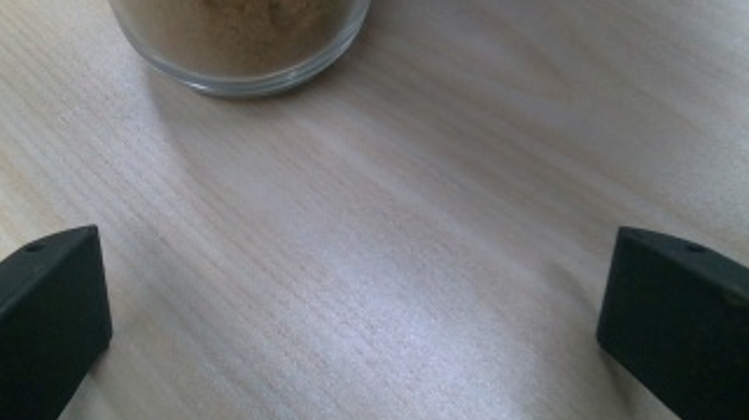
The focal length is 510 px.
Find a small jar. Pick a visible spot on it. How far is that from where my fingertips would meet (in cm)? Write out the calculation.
Where the fingertips would meet: pixel (346, 251), depth ≈ 11.2 cm
Small jar: pixel (236, 5), depth ≈ 11.1 cm
Ahead = object depth - fingertip depth = 11.1 - 11.2 = -0.1 cm
Right of the fingertips ≈ -2.4 cm
Down from the fingertips ≈ -5.4 cm
Total distance = √(ahead² + right² + down²) = √((-0.1)² + (-2.4)² + (-5.4)²) = 5.9 cm
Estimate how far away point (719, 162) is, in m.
0.136
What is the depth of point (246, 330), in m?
0.118
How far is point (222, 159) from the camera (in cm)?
13.8
